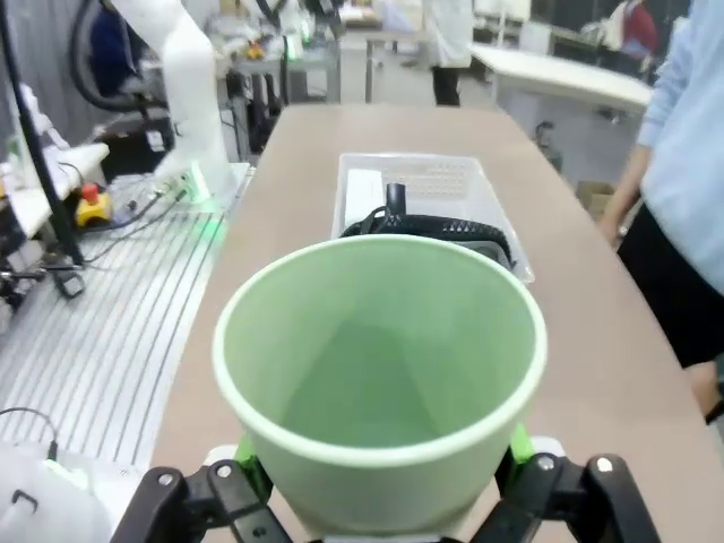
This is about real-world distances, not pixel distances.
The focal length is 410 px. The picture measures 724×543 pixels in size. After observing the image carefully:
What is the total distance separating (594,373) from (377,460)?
415 mm

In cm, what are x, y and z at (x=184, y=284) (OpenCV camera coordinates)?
(-31.8, 0.8, 68.7)

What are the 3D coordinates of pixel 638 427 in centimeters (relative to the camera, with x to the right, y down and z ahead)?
(29.0, 15.3, 33.7)

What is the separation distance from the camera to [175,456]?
32.4cm

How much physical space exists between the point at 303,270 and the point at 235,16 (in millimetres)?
3048

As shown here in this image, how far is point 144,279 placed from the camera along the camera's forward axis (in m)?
0.70

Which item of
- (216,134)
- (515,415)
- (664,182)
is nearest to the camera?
(515,415)

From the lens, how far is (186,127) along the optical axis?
0.78 metres

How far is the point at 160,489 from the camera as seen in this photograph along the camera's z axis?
93 millimetres

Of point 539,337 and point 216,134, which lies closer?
point 539,337

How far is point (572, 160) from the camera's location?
8.431ft

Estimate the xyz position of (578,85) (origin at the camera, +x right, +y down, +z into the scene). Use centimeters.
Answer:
(87.9, -79.0, 135.6)

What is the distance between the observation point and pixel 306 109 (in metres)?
0.98

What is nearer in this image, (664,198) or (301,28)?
(664,198)

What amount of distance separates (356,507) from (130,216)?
0.95 meters

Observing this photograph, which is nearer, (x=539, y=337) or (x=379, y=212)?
(x=539, y=337)

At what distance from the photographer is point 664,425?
0.33 meters

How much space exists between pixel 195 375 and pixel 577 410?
395 millimetres

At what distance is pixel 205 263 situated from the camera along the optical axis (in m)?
0.73

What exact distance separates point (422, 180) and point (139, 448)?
56.9 centimetres

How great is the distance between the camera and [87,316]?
62.5 cm

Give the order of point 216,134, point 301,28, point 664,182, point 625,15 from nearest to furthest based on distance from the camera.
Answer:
point 664,182 → point 216,134 → point 301,28 → point 625,15

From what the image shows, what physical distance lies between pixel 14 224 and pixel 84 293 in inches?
8.56
